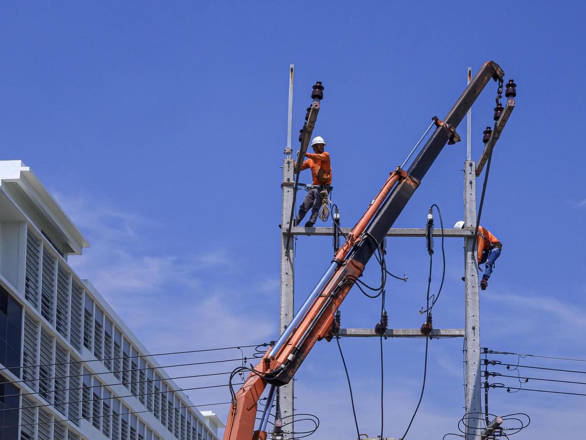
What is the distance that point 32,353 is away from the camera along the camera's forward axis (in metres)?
34.7

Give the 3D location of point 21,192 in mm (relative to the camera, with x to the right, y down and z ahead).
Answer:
(-9754, -976, 36877)

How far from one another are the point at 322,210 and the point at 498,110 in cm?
404

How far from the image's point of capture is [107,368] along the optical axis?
141 feet

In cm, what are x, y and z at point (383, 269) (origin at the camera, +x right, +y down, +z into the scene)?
(174, 95, 1997)

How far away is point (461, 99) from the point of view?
70.8 feet

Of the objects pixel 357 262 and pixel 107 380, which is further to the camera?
pixel 107 380

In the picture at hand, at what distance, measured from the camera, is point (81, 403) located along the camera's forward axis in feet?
131

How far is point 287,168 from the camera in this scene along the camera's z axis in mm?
20300

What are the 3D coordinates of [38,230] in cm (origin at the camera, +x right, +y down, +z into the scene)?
(-893, 35, 3605)

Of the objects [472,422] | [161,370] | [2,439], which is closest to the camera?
[472,422]

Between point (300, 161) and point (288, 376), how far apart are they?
14.2ft

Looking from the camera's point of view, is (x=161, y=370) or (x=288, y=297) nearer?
(x=288, y=297)

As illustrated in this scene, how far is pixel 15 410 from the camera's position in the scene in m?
32.7

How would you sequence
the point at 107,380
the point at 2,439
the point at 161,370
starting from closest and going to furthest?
the point at 2,439 → the point at 107,380 → the point at 161,370

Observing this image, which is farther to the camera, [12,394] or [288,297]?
[12,394]

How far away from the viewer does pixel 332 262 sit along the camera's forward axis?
1966 cm

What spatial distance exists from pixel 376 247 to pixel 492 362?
10.2 feet

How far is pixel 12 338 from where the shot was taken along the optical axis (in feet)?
108

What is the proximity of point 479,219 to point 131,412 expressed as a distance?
25.9m

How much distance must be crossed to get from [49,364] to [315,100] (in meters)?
18.4

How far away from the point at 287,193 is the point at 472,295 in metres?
4.01

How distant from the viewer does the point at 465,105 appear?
21.7 metres
